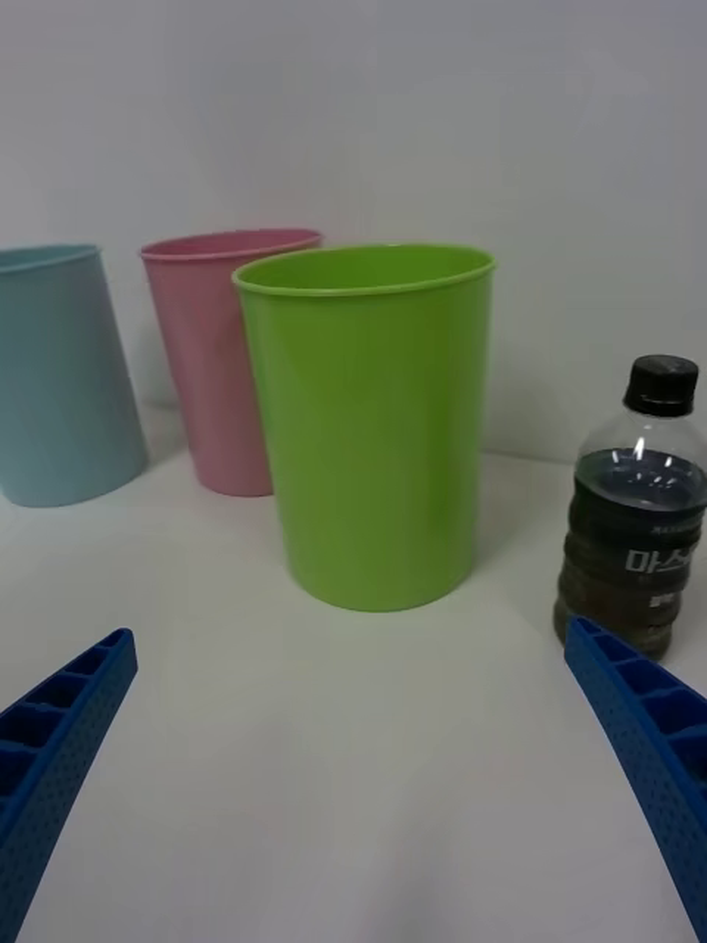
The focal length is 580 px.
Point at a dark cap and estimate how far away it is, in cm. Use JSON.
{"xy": [656, 385], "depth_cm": 27.6}
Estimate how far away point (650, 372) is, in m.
0.276
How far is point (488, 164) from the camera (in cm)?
47.5
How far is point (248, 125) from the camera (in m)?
0.537
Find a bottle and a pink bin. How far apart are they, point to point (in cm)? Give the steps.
Bottle: pixel (639, 503), depth ≈ 29.0 cm
Pink bin: pixel (199, 316), depth ≈ 46.6 cm
Gap in the image plane ≈ 30.2 cm
Depth gap = 46.6 - 29.0 = 17.6 cm
Distance = √(gap in the image plane² + depth gap²) = √(30.2² + 17.6²) = 35.0 cm
